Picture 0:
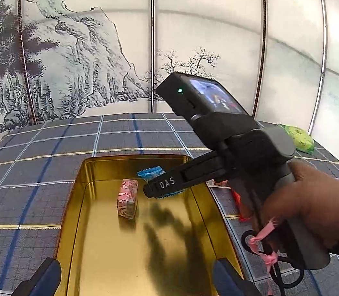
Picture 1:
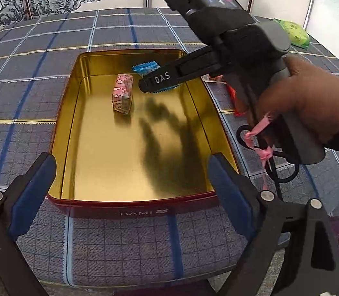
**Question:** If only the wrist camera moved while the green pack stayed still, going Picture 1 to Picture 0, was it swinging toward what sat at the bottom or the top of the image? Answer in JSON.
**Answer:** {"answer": "the top"}

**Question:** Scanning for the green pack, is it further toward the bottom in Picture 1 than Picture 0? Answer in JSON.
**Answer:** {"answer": "no"}

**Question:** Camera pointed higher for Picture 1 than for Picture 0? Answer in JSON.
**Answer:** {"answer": "no"}

